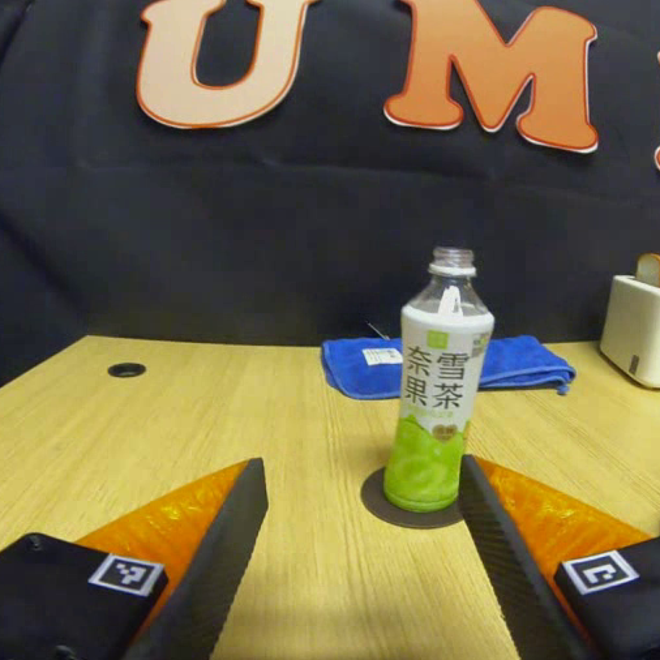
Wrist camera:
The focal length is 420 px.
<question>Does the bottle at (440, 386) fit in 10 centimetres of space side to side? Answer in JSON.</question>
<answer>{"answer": true}</answer>
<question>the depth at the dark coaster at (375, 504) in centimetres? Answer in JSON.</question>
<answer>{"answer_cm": 31.9}</answer>
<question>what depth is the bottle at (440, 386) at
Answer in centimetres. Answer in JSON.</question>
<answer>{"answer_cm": 26.4}</answer>
